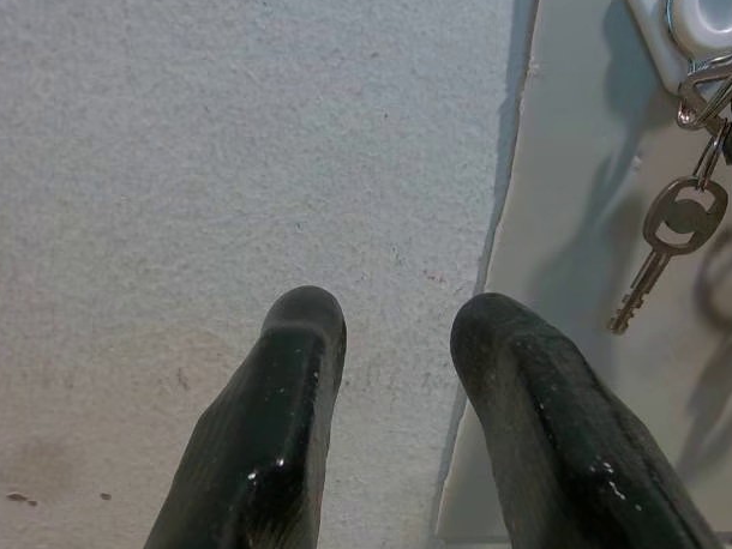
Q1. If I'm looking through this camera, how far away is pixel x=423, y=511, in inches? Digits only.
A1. 8.1

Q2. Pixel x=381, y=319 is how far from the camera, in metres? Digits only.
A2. 0.174

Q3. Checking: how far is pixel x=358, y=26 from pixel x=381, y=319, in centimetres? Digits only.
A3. 9.5

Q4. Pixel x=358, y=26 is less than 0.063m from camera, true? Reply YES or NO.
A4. NO.

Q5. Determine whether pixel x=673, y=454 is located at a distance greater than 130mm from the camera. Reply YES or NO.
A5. YES.

